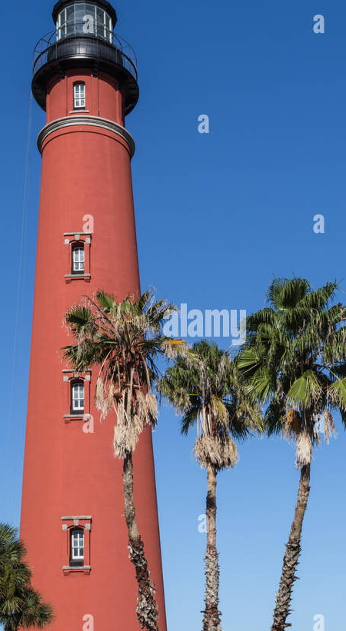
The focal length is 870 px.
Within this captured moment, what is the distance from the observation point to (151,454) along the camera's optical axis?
34281 millimetres

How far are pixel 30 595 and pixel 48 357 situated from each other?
9719 millimetres

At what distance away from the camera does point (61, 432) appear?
3327cm

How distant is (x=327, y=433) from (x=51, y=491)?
13646mm

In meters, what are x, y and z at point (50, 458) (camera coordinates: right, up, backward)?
(-4.70, -5.49, -33.23)

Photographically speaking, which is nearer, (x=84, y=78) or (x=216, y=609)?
(x=216, y=609)

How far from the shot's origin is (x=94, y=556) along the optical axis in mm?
31740

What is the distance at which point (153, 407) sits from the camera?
22.3 meters

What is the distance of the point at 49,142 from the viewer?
126 feet

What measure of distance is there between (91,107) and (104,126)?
102 centimetres

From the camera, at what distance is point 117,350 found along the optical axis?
22.6 m

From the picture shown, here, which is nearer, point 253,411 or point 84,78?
point 253,411

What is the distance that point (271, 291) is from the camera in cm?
2467

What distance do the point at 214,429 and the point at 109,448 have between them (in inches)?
345

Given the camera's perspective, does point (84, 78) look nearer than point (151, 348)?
No

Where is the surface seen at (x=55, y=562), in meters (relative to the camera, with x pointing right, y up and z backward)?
(-4.34, -9.15, -31.84)

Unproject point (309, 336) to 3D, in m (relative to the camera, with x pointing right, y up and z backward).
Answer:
(3.70, -0.56, -23.41)

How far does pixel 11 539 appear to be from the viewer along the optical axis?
28.1 m

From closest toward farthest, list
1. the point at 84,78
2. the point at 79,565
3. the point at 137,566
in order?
the point at 137,566 < the point at 79,565 < the point at 84,78

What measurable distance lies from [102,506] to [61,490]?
1.66 metres

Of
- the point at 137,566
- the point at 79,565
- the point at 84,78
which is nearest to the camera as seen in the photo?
the point at 137,566

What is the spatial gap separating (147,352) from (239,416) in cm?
403

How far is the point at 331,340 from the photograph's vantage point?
23.5 meters
